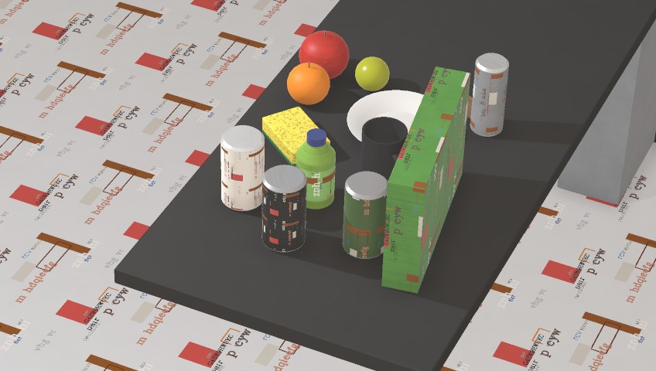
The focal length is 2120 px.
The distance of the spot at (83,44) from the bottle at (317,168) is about 203cm.
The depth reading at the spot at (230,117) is 492cm.
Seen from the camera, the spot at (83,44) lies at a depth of 513cm.
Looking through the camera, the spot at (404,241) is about 306cm away.
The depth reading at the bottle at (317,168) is 321cm.
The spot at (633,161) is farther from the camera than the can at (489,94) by 136cm.
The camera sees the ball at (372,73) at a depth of 347cm.
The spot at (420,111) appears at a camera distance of 313cm.
